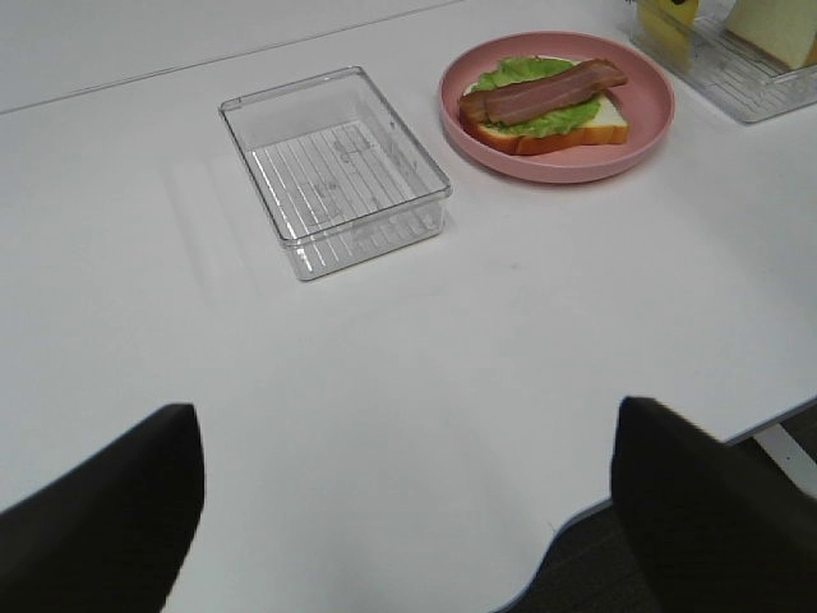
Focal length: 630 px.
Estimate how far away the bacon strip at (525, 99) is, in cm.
57.6
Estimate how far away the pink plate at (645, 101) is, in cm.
55.1
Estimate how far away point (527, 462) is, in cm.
37.6
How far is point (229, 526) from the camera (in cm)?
35.6
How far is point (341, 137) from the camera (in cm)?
58.8
